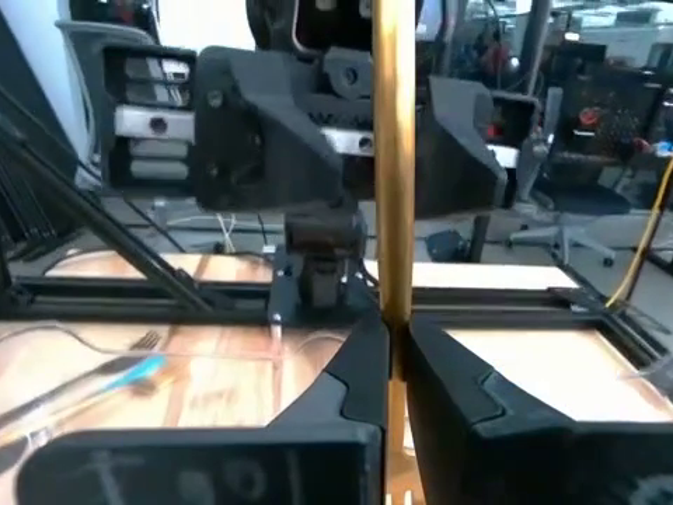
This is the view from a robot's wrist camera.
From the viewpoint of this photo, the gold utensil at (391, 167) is nine centimetres away.
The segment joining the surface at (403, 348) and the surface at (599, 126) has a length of two hundred thirty-two centimetres.
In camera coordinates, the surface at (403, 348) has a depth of nine centimetres.
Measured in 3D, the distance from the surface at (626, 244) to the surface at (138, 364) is three hundred fifty-nine centimetres.
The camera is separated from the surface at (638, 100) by one hundred ninety-eight centimetres.
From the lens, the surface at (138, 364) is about forty-six centimetres away.
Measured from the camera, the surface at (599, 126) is two hundred centimetres away.
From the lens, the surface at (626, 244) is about three hundred twenty centimetres away.
